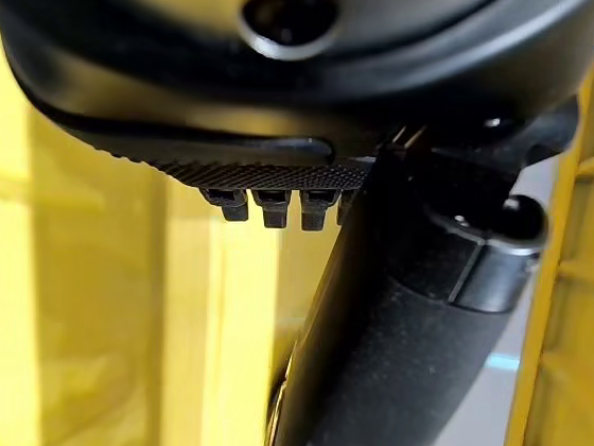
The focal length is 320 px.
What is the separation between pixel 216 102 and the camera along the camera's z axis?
0.06 meters

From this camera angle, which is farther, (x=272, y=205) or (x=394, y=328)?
(x=272, y=205)

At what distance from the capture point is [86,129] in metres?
0.06

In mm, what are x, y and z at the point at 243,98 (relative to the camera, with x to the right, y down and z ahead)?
(-9, -20, 53)

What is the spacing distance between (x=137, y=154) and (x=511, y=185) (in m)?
0.07

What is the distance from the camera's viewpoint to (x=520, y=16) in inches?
1.59

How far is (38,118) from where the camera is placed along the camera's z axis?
0.17 metres

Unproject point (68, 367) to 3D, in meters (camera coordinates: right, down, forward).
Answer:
(-0.137, 0.087, 0.189)

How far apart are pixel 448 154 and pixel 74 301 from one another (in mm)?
215

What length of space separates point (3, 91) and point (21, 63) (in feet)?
0.48

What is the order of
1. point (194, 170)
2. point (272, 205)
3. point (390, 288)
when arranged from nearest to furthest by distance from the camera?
point (390, 288) → point (194, 170) → point (272, 205)

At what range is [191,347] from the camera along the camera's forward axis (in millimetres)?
265

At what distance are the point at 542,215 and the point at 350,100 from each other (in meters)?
0.04

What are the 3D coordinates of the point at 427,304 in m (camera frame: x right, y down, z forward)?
(0.027, 0.017, 0.064)

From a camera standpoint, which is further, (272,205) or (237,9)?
(272,205)

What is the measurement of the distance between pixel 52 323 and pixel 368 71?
0.704 feet

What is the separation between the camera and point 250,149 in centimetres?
6.5

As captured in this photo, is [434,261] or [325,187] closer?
[434,261]

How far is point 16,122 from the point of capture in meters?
0.16

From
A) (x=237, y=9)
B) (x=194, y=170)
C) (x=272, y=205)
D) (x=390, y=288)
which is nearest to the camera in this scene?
(x=237, y=9)

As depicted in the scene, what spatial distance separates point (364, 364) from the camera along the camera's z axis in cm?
7.5

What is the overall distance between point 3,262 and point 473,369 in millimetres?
209

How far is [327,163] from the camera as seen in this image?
68mm
